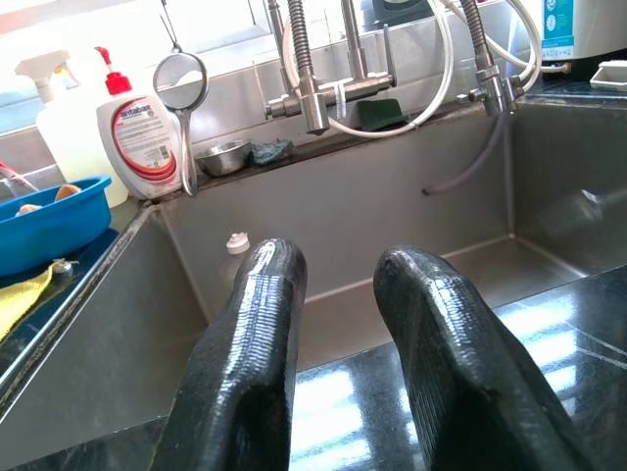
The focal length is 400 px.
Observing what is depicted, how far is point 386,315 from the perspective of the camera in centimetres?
9.9

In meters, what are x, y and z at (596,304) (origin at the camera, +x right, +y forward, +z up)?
(0.104, 0.146, -0.027)

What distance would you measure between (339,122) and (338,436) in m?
0.50

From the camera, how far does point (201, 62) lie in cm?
51.8

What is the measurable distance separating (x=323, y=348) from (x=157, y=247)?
0.25 m

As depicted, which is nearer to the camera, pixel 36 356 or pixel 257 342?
pixel 257 342

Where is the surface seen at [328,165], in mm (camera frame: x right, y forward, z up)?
(13, 552, 97)

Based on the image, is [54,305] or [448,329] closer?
[448,329]

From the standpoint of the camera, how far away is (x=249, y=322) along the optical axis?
0.06 m

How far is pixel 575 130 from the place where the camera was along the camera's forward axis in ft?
1.51

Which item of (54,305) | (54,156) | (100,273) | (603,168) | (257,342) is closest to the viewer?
(257,342)

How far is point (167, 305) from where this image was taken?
1.489 ft

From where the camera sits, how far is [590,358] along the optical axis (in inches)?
4.94

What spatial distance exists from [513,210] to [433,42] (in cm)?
28.8

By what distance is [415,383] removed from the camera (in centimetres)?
7.7

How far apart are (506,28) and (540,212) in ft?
0.90

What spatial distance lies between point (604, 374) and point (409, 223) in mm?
498

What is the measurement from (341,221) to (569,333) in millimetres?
457

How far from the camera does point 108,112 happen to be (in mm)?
482

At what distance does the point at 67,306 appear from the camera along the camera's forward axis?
0.28 m

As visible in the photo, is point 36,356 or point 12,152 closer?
point 36,356

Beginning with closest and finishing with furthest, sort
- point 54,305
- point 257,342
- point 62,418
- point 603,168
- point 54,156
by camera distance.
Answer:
point 257,342 → point 62,418 → point 54,305 → point 603,168 → point 54,156

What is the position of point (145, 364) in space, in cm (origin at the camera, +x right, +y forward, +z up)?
(-15.8, 35.2, -11.9)
